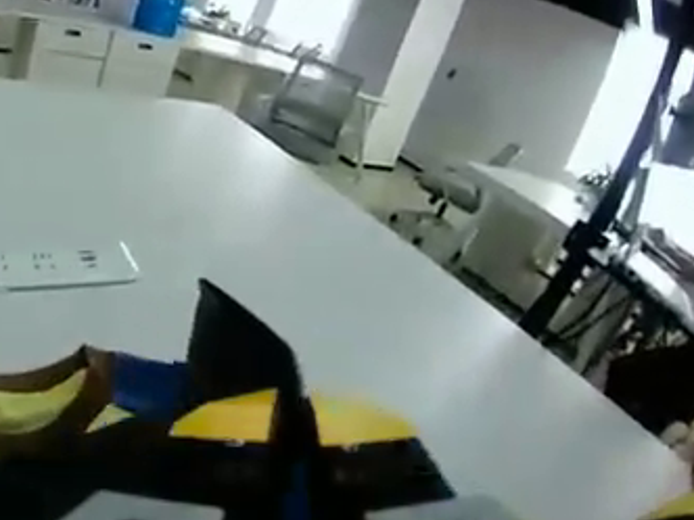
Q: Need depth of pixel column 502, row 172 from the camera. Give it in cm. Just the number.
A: 241.0
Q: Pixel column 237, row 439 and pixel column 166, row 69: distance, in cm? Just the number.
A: 242.2
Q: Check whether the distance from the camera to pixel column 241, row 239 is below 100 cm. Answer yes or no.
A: yes
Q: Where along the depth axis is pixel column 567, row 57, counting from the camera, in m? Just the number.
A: 3.909
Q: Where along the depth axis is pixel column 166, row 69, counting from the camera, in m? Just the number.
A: 2.063
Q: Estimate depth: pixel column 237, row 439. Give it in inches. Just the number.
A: 3.6
